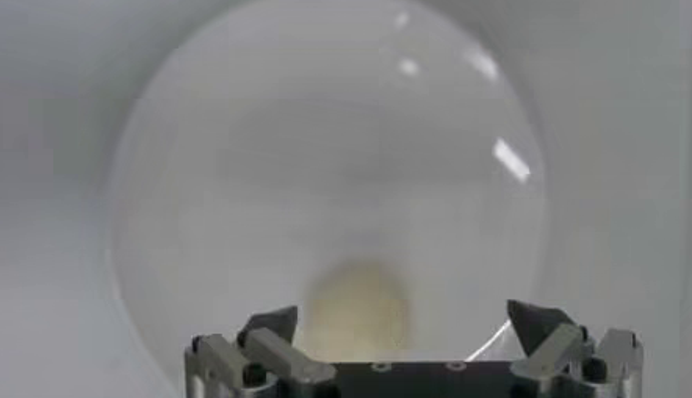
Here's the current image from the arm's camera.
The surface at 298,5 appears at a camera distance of 35.0cm.
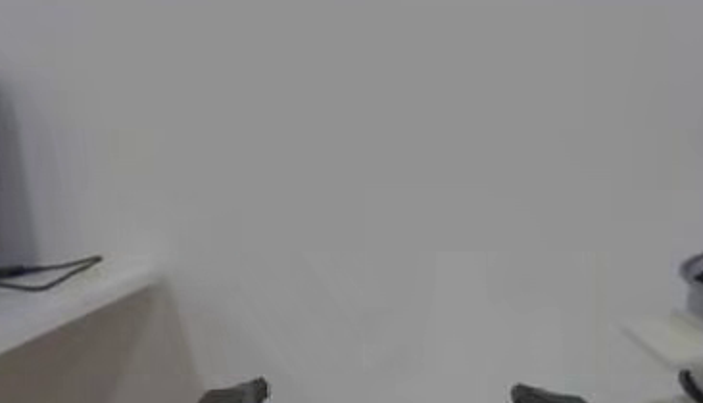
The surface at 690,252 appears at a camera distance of 64.1cm.
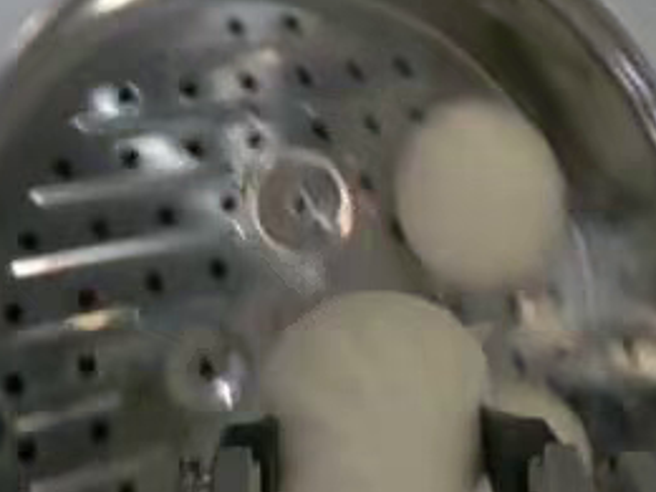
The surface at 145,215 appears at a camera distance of 30.4cm.
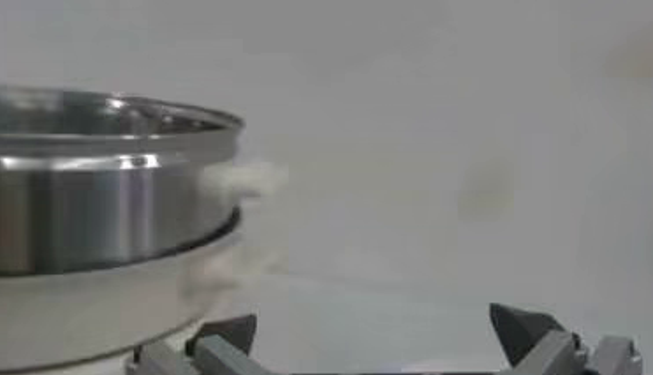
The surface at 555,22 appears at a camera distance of 61.7cm.
